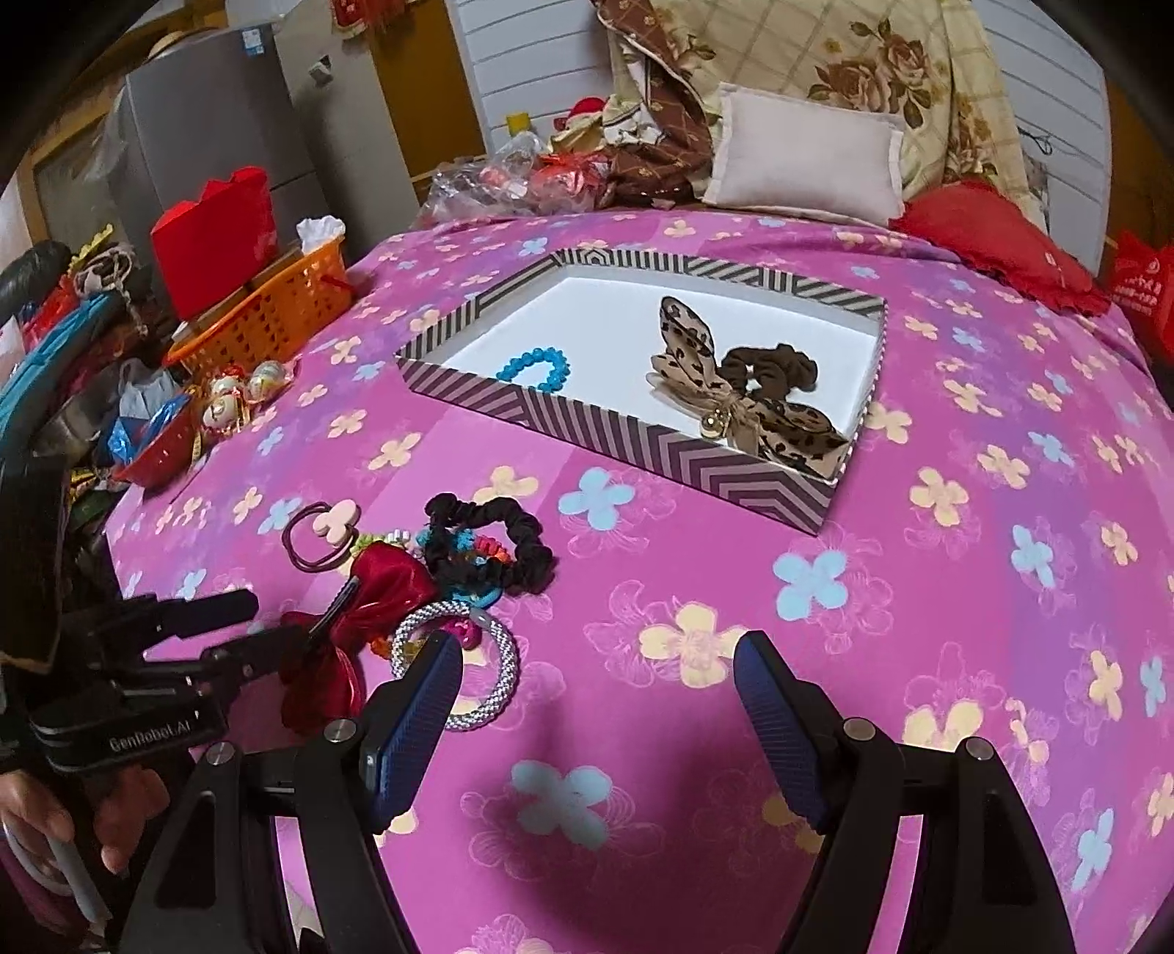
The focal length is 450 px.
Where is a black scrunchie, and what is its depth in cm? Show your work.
Position in the image: (532, 568)
Endpoints: (426, 543), (546, 546)
Span in the image = √((546 - 426)² + (546 - 543)²) = 120 px
Actual span ≈ 5.8 cm
Distance = focal length · actual span / span in the image = 450 · 5.8 / 120 = 21.8 cm
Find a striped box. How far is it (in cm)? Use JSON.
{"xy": [776, 492], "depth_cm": 18.9}
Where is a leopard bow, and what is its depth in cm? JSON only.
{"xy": [772, 428], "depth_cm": 21.7}
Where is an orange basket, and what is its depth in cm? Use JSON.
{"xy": [307, 293], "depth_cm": 49.7}
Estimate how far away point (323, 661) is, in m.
0.180
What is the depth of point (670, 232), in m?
0.498
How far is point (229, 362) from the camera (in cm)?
42.1
